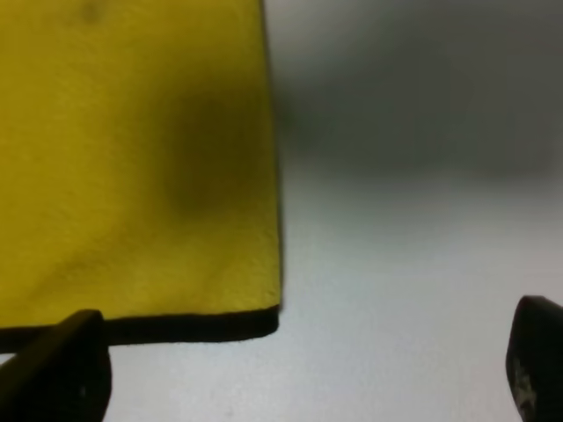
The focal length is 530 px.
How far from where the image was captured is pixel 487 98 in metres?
0.18

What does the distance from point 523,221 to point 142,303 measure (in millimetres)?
140

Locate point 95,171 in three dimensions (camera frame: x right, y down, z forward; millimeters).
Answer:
(-67, -13, 193)

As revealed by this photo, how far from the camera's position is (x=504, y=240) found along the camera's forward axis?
0.19 m

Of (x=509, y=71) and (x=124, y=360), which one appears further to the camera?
(x=124, y=360)

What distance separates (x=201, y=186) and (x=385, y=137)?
0.221 ft

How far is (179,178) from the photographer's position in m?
0.19

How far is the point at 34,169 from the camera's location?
0.639 ft

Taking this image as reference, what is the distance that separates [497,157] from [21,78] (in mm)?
169

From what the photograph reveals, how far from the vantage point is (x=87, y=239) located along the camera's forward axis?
0.20 meters

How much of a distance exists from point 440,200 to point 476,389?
7.3cm

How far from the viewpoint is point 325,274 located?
201 mm

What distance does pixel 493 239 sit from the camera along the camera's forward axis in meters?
0.19

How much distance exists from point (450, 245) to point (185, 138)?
0.337 ft

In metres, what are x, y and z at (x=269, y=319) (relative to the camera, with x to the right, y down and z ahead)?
(-0.004, 0.042, 0.201)

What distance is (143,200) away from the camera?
193 mm

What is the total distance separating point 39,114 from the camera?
0.19 meters

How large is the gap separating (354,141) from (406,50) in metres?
0.04

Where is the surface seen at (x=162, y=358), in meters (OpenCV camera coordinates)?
(-0.047, 0.059, 0.212)
